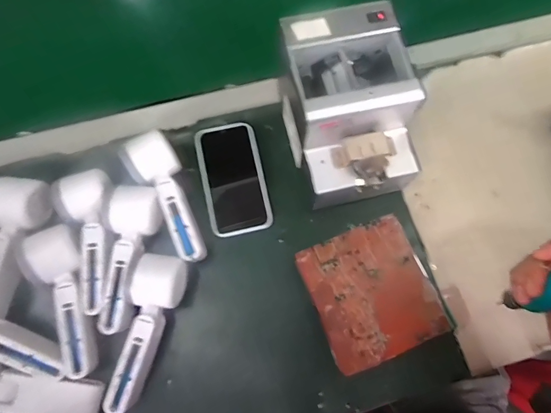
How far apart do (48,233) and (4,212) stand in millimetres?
52

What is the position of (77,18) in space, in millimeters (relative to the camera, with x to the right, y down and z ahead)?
(-555, -530, 1107)

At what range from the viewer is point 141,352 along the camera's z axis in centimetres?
40.8

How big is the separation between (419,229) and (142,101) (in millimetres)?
1081

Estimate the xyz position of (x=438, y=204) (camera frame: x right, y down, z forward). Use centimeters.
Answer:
(21.7, -0.2, 49.2)

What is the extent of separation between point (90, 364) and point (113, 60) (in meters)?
1.039

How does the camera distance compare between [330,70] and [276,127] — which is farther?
[276,127]

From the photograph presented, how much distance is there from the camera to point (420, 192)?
19.27 inches

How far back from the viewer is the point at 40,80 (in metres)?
1.057

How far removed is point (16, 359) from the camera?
39.3 centimetres

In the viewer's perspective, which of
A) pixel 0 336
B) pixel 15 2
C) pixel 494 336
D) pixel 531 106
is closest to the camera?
pixel 0 336

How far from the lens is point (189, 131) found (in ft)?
1.672

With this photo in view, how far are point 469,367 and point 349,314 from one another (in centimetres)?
16.2

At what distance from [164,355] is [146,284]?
0.325 feet

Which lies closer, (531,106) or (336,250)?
(336,250)

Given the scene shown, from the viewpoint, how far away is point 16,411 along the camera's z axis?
1.333ft

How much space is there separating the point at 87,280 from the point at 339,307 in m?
0.278

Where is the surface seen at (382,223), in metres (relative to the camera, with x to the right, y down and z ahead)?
(0.128, 0.020, 0.445)

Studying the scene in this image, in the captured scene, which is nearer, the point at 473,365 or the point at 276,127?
the point at 473,365

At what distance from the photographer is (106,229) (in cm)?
43.9

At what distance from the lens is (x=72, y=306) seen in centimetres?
42.0

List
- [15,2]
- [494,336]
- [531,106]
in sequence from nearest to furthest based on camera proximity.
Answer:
[494,336] < [531,106] < [15,2]

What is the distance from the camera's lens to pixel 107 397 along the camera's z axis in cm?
39.9
